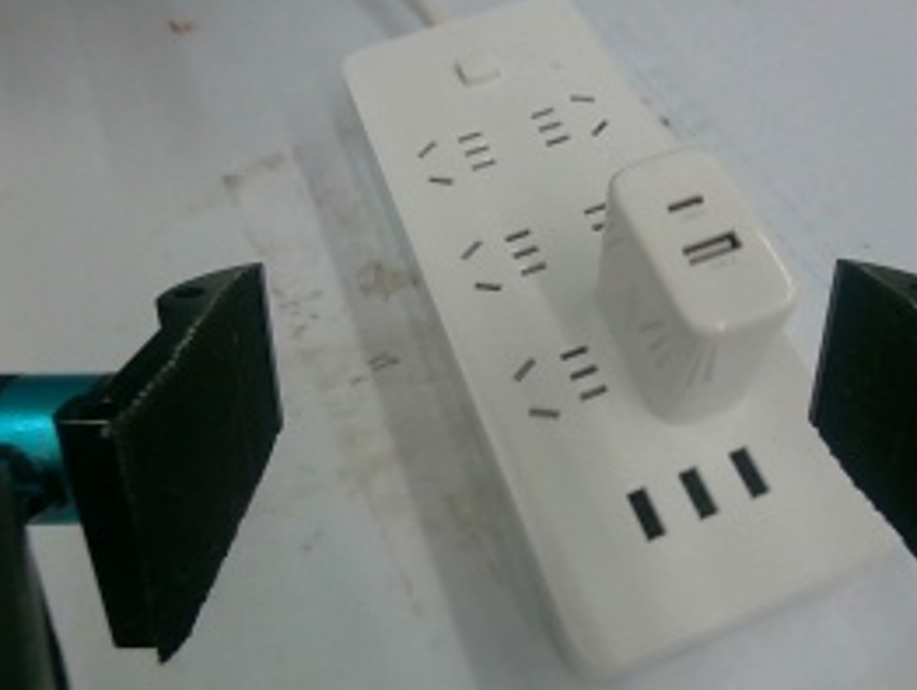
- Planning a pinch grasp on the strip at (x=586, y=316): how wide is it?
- It measures about 8.4cm.
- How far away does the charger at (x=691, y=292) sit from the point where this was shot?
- I'd say 16.5cm.
